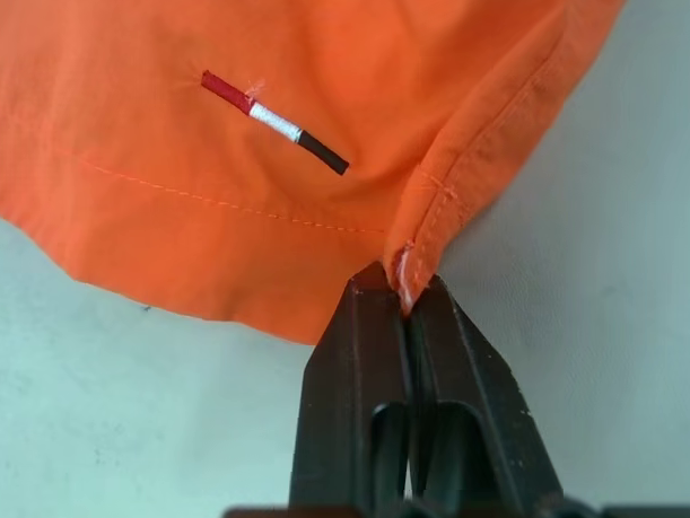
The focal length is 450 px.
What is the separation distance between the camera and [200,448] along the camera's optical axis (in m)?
0.13

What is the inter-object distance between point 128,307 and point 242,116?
7.1cm

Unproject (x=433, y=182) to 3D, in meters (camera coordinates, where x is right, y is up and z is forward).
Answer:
(0.016, 0.014, 0.079)

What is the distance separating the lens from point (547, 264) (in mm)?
101

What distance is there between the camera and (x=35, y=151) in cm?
12.0

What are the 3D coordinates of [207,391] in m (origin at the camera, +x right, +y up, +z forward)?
(-0.039, -0.038, 0.127)

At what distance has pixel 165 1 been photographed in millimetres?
100

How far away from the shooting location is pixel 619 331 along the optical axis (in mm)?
99

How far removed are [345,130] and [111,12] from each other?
6.3cm

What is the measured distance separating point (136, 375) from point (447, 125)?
4.62 inches

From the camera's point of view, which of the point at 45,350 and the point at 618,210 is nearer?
the point at 618,210

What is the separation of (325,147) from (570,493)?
96 mm

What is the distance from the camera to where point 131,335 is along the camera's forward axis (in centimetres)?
13.6

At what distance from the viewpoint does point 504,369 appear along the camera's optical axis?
6.7cm

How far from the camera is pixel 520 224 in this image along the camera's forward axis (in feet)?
0.33

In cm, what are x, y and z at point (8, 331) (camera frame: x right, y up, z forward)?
(-11.8, -2.5, 15.6)

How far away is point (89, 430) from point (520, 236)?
0.472 ft

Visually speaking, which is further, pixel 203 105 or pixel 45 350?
pixel 45 350

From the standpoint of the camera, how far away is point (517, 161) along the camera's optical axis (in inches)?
3.52

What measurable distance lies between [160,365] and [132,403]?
0.060 feet
